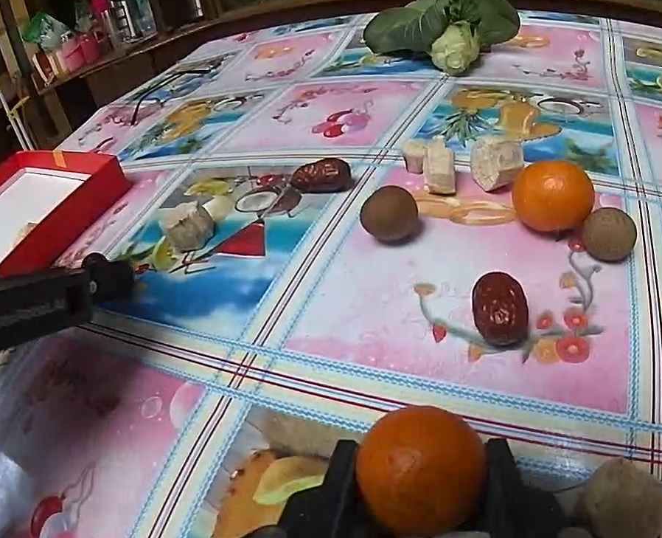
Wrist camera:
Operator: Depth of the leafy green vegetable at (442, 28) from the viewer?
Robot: 34.1 centimetres
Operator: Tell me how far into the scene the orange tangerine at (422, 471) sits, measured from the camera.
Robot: 8.8 centimetres
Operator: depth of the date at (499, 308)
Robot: 13.9 centimetres
